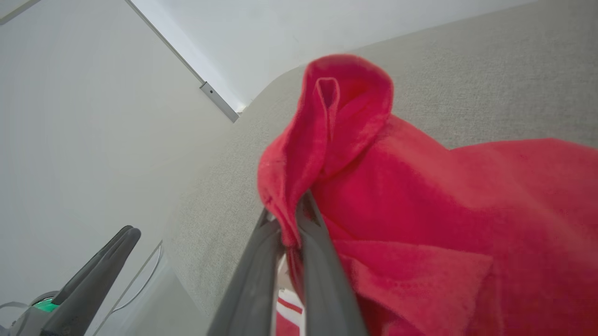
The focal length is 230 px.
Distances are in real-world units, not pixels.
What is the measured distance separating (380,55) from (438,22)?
21.8 centimetres

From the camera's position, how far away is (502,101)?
0.166 m

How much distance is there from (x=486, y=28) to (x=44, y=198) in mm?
1009

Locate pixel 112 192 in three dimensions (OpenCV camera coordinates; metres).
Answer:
(-0.597, 0.021, 0.718)

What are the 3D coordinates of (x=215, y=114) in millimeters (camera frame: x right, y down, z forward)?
(-368, -311, 994)

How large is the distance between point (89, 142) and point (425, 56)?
0.874 meters

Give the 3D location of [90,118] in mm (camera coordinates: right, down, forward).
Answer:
(-622, -202, 661)

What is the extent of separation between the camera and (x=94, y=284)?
0.524ft

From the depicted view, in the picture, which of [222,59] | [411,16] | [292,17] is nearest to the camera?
[411,16]

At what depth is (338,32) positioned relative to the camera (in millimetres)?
559

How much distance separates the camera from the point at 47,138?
59.6cm

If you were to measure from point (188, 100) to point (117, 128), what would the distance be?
27.7 cm

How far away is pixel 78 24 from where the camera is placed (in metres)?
0.609

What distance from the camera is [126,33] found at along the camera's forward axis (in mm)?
698

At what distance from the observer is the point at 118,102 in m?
0.706

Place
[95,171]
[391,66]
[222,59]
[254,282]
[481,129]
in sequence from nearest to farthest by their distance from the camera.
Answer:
1. [254,282]
2. [481,129]
3. [391,66]
4. [95,171]
5. [222,59]

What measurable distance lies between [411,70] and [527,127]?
0.150m

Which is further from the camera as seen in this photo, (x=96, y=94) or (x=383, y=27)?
(x=96, y=94)

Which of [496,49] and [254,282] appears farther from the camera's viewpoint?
[496,49]

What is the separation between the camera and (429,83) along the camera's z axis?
0.744 feet

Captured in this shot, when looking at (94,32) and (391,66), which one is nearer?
(391,66)

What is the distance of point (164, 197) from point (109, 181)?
6.53 inches

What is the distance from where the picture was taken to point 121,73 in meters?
0.699
